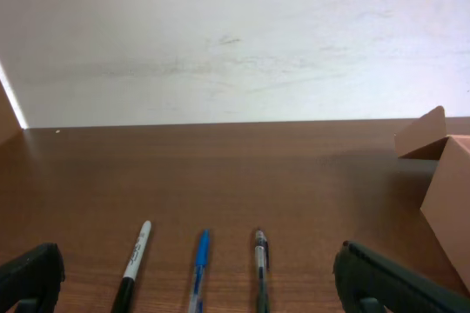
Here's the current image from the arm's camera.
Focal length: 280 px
[request] Tell me the horizontal and vertical moves to align the end effector with the blue pen located at x=196, y=292.
(A) left 0.7 cm and up 16.4 cm (B) left 0.7 cm and down 16.4 cm
[reply] (B) left 0.7 cm and down 16.4 cm
[request] How far must the fingertips go to be at the marker located at x=122, y=296?
(A) 21.2 cm (B) 38.8 cm (C) 11.6 cm
[reply] (A) 21.2 cm
